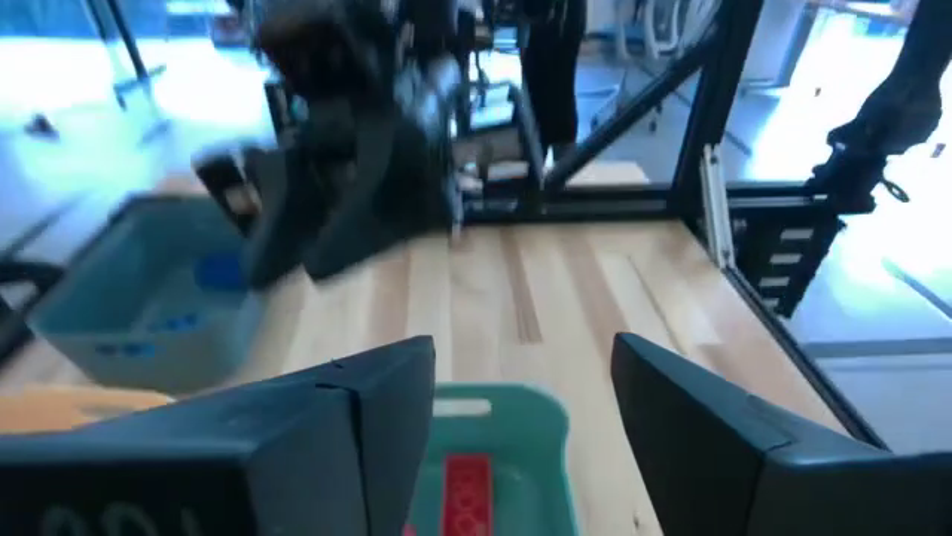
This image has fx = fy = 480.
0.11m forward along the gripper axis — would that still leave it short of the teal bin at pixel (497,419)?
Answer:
yes
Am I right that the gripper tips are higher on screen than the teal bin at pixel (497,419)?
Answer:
yes
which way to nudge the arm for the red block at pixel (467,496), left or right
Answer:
left
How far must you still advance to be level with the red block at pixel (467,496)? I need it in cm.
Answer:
15.3cm
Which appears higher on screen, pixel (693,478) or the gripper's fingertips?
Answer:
the gripper's fingertips
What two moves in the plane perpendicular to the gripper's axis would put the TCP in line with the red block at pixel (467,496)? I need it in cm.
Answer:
2.0cm left, 19.4cm down
